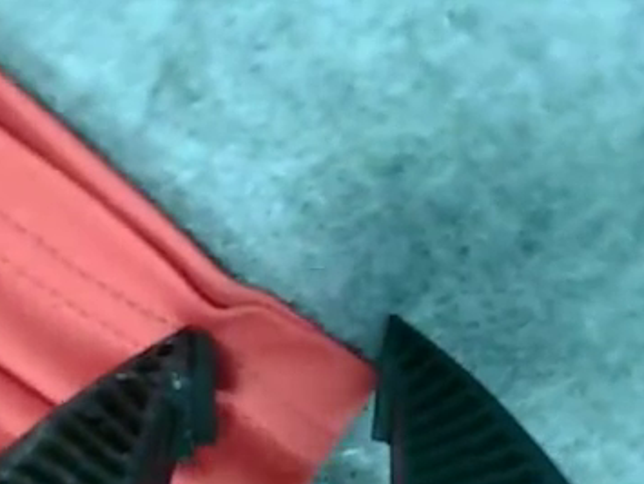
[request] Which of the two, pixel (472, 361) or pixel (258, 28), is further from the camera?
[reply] pixel (472, 361)
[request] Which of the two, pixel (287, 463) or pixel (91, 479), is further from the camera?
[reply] pixel (287, 463)
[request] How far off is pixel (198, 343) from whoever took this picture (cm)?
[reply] approximately 11.8 cm
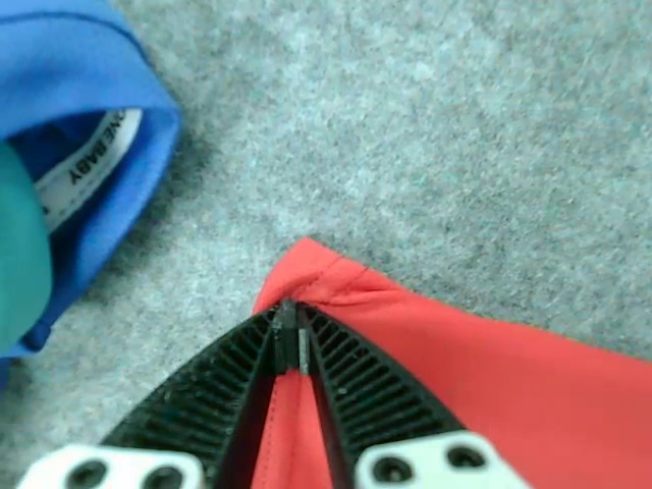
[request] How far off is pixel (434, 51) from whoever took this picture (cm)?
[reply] approximately 11.8 cm
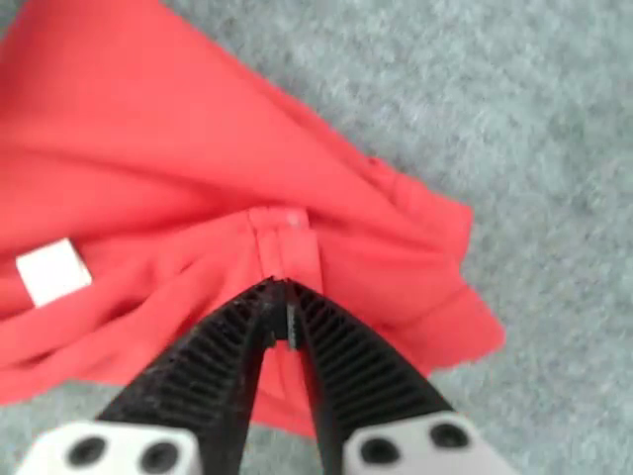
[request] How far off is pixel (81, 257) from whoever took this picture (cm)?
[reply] approximately 15.1 cm
